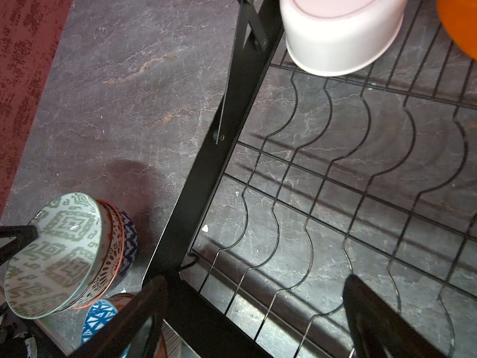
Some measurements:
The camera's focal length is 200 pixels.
how much do we shift the wrist sideways to center the fingers on the dark blue patterned bowl at (130,242)
[A] right 0.15 m
[B] left 0.15 m
Answer:
B
what correction lines the end effector up with the white bowl at (338,37)? horizontal and vertical
[A] right 0.07 m, then up 0.11 m
[B] right 0.07 m, then down 0.11 m
[C] left 0.07 m, then up 0.11 m
[D] left 0.07 m, then down 0.11 m
Answer:
A
Is the grey-green patterned bowl at (59,251) further left than the gripper is?
[A] Yes
[B] No
Answer:
A
Under 0.1 m from my fingertips to the red-and-white bowl at (110,257)?
[A] Yes
[B] No
Answer:
B
Is the gripper going to be short of the dark blue patterned bowl at (130,242) even after moving 0.05 m in the direction it points?
[A] No
[B] Yes
Answer:
B
Teleop check — nudging the hand 0.065 m forward, would it still be short of the white bowl at (338,37)?
[A] No
[B] Yes
Answer:
B
fingertips to the grey-green patterned bowl at (59,251), forward component along the tool axis only?
[A] 0.24 m
[B] 0.12 m
Answer:
B
